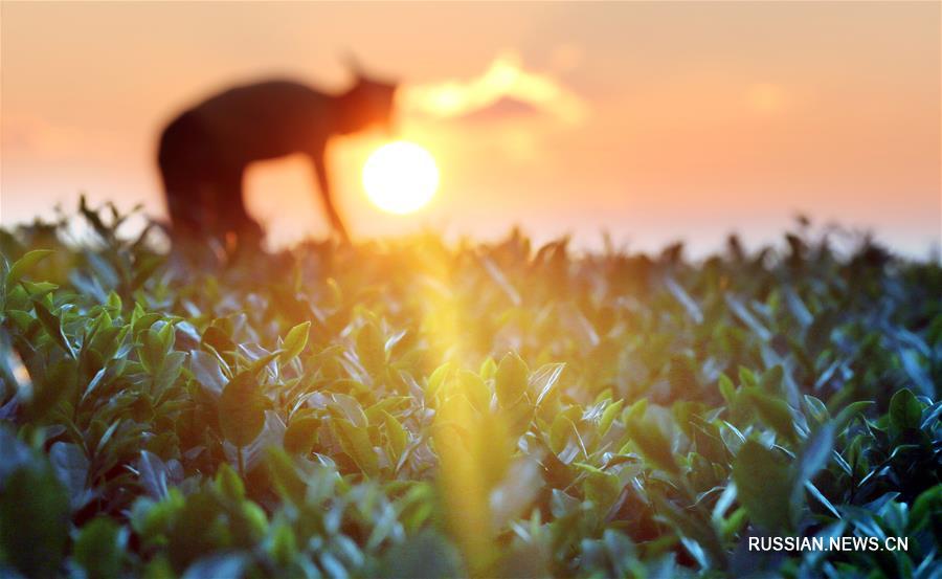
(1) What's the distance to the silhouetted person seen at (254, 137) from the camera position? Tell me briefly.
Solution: It's 431 cm away.
